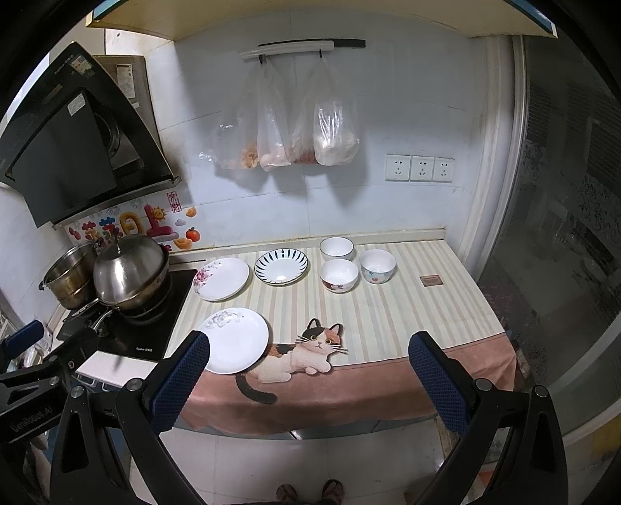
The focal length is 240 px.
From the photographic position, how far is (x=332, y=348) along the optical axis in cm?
55.8

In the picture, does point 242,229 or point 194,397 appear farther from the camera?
point 242,229

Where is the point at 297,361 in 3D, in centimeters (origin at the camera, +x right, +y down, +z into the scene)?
(-2.6, 22.4, 53.9)

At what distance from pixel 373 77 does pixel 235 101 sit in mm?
389

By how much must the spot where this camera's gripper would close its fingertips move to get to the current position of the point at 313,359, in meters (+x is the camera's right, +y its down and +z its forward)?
(0.009, 0.183, 0.409)

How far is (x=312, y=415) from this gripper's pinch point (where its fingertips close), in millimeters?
463

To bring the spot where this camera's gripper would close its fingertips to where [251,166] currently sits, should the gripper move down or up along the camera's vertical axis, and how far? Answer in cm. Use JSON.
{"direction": "up", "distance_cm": 31.6}

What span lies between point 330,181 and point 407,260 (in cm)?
37.6

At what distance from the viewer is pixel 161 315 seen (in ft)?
2.155

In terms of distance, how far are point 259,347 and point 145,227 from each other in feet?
2.195

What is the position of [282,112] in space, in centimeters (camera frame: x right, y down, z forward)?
(-6.7, -39.6, 52.0)

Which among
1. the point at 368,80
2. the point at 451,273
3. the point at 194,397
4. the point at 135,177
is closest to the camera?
the point at 194,397

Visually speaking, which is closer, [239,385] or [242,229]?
[239,385]

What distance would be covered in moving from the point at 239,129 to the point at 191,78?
0.249 m

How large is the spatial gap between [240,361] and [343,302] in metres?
0.324

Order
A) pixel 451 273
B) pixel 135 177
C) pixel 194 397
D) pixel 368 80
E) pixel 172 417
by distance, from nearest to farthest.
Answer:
pixel 172 417, pixel 194 397, pixel 368 80, pixel 135 177, pixel 451 273

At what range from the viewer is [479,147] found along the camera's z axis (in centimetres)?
61.4

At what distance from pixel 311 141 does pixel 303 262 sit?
39.2 centimetres

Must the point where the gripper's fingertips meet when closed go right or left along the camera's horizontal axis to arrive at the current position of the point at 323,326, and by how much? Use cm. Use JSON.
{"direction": "right", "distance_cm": 3.7}

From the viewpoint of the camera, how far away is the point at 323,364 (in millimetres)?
527

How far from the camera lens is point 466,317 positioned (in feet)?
1.883

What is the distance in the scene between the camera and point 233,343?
23.04 inches

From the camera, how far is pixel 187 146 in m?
0.605

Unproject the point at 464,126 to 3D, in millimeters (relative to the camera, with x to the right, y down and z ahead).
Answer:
(526, -473, 575)

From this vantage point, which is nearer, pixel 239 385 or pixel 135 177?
pixel 239 385

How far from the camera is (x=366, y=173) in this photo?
2.318 feet

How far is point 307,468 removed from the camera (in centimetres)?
85.9
